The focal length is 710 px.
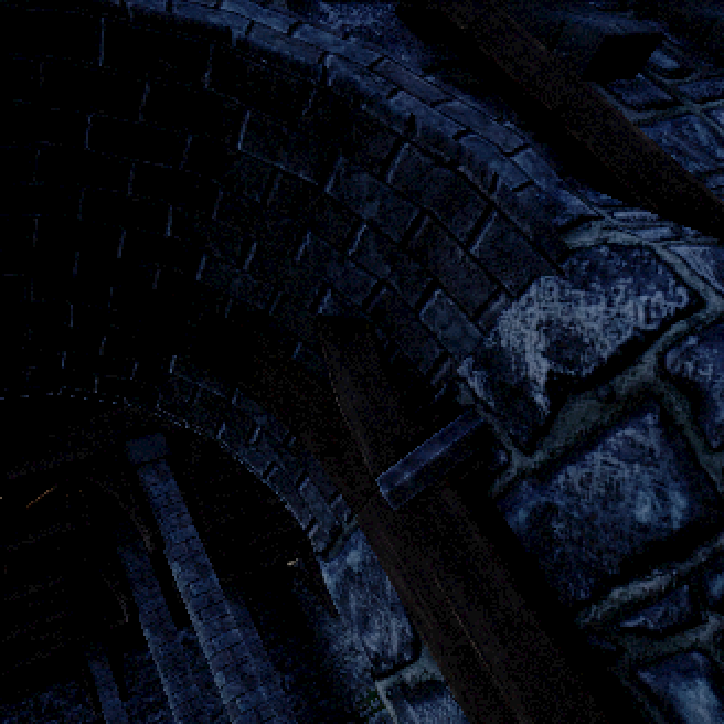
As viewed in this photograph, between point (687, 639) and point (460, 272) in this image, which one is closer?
point (687, 639)

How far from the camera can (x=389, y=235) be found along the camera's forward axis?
2.35m

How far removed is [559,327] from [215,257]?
1.34 metres

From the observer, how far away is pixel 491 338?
7.35 feet

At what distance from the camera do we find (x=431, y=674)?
2.94 meters

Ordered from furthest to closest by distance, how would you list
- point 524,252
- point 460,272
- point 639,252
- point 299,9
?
point 299,9 → point 460,272 → point 524,252 → point 639,252

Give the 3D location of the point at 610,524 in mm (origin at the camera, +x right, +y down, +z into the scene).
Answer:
(639, 423, 2074)

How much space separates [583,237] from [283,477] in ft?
6.67

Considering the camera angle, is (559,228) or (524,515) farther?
(524,515)

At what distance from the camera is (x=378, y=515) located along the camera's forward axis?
295 cm

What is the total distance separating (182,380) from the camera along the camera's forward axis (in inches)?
132

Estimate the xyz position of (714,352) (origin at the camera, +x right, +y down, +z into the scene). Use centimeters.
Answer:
(78, -3, 177)

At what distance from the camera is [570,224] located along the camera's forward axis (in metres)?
1.98

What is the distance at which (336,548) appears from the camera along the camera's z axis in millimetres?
3326

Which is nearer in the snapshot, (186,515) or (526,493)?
(526,493)

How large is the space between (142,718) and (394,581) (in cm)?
1673

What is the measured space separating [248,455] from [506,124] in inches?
81.3

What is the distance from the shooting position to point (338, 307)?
2659 millimetres

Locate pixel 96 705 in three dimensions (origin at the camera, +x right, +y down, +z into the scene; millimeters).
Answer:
(-5502, 6984, 14272)

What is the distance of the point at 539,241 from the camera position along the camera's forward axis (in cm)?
201

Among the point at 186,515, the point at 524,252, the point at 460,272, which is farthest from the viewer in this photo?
the point at 186,515

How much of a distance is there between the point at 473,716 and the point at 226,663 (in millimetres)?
5367

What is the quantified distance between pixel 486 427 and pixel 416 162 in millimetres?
858
